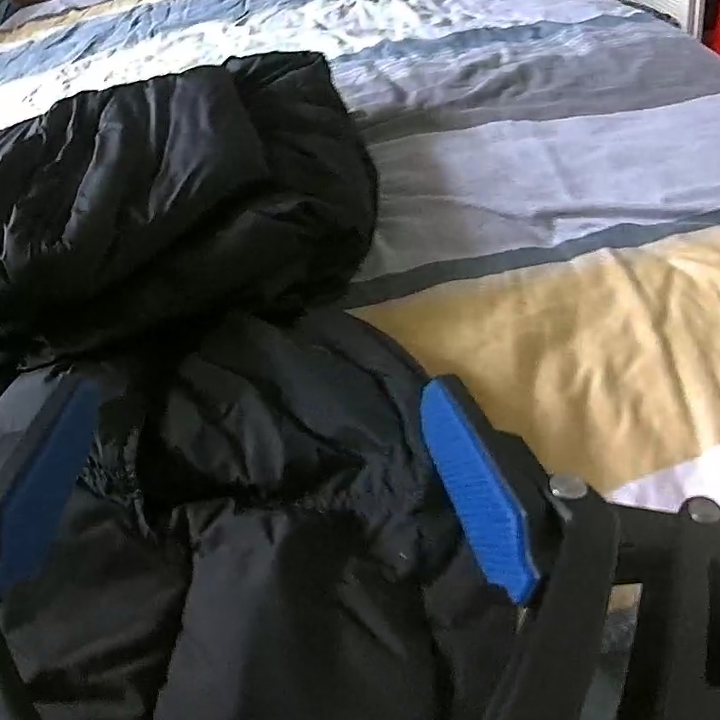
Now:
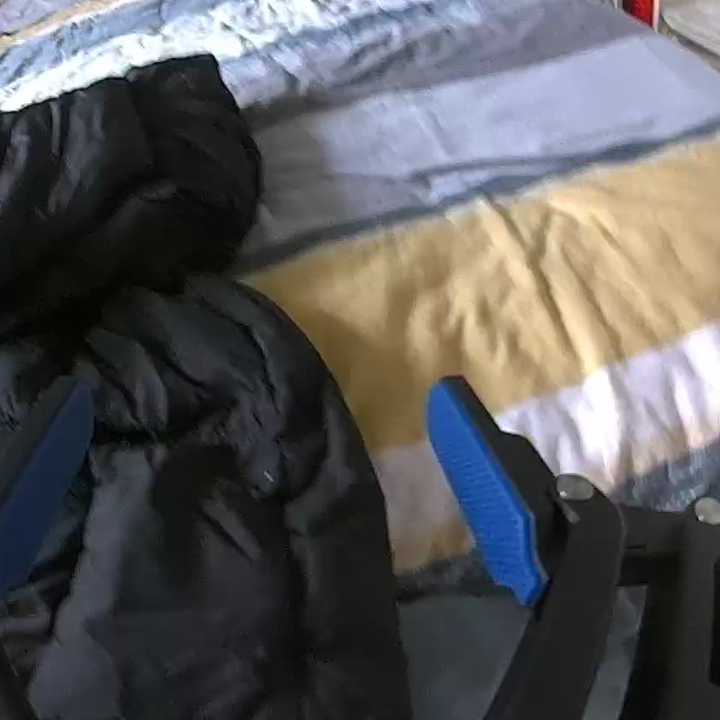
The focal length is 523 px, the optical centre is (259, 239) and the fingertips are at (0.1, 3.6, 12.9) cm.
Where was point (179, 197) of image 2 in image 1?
[300, 214]
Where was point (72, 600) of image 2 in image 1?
[171, 688]
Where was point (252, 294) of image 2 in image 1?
[379, 337]
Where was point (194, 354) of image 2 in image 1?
[316, 404]
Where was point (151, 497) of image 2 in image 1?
[276, 579]
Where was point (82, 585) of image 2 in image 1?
[183, 671]
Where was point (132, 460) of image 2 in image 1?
[243, 525]
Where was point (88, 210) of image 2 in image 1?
[194, 219]
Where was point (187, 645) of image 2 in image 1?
out of view
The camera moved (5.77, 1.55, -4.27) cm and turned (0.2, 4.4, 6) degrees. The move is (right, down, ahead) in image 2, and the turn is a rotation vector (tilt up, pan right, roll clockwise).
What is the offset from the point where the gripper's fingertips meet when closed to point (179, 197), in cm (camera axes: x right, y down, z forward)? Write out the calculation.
Match in image 1: (300, 214)
Lens distortion: small
Without the rotation = (300, 214) rotated by (-0.2, -4.4, -6) degrees = (257, 214)
Parallax in x = 257 - 179 = 78 px
Pixels from centre = 257 - 259 = -2 px
Depth = (focal length * move right - pixels from centre * move ahead) / parallax = (523 * 5.77 - (-2) * (-4.27)) / 78 = (3017.71 - 8.54) / 78 = 3009.17 / 78 = 38.6 cm
Right of the camera = (x - centre x) * depth / focal length = (179 - 259) * 38.6 / 523 = -5.9 cm
Down from the camera = (y - centre y) * depth / focal length = (197 - 239) * 38.6 / 523 = -3.1 cm
Offset = (right, down, depth) - fingertips = (-5.9, -3.1, 38.6) - (0.1, 3.6, 12.9) = (-6.0, -6.7, 25.7) cm
Would closing now pinch that exact spot? no
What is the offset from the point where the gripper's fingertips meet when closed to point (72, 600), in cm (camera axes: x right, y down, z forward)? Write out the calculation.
Match in image 1: (171, 688)
Lens distortion: too large to triangulate
Estimated depth: about 17.7 cm
Right of the camera: about -8.2 cm
Down from the camera: about 15.8 cm
Offset = (right, down, depth) - fingertips = (-8.2, 15.8, 17.7) - (0.1, 3.6, 12.9) = (-8.3, 12.2, 4.8) cm
Would closing now pinch that exact spot? no
